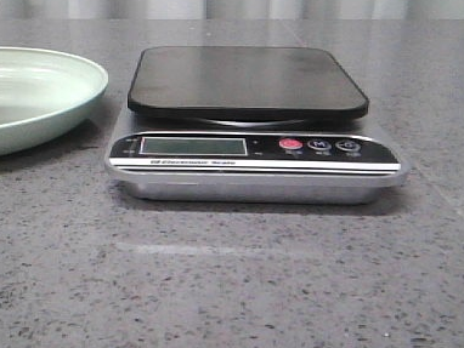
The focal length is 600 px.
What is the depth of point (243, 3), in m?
0.822
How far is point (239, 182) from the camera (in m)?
0.276
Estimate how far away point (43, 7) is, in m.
0.832
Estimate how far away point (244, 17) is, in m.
0.827
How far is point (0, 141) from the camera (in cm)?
31.7
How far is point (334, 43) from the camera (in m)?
0.842
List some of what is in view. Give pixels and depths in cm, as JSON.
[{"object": "black silver kitchen scale", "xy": [232, 117], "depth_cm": 32.3}]
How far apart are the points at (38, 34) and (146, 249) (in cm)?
62.9
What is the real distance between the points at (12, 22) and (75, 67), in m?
0.383
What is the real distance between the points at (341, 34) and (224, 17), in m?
0.166
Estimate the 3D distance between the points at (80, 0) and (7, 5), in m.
0.102
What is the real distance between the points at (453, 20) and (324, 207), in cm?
65.7
